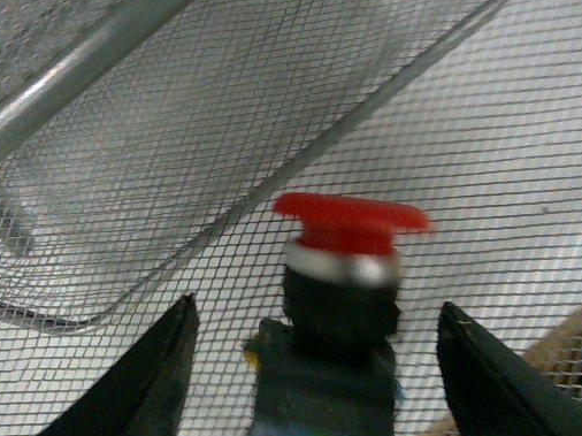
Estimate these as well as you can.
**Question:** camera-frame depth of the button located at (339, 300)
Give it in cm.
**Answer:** 10.4 cm

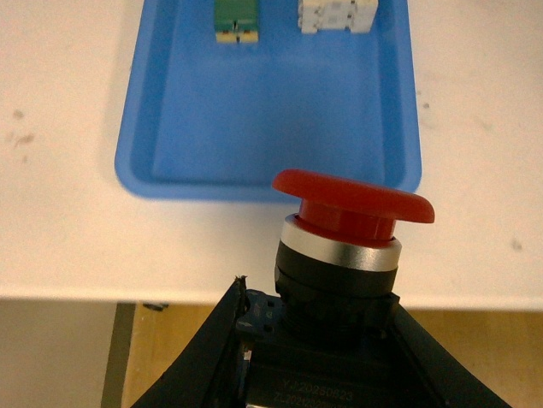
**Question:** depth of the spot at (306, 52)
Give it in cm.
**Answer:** 35.6 cm

